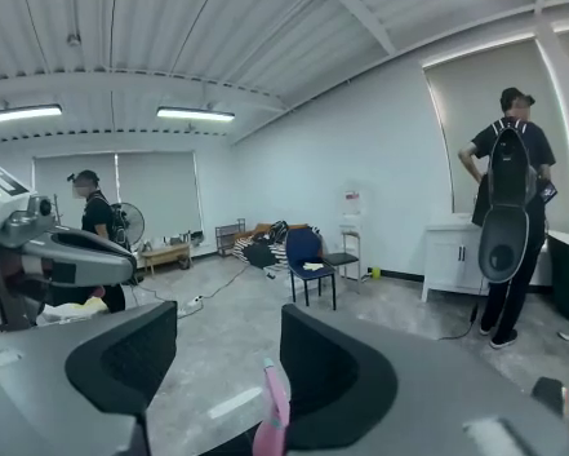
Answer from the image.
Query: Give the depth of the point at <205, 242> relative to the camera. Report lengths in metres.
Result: Around 4.131 m.
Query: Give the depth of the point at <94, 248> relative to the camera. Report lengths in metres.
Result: Around 0.155 m.
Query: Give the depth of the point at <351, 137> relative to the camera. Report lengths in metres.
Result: Around 2.512 m.
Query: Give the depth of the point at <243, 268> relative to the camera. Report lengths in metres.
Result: Around 3.419 m.
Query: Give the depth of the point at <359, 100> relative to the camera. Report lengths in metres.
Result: Around 2.305 m.
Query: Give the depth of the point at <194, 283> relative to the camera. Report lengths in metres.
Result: Around 2.755 m.
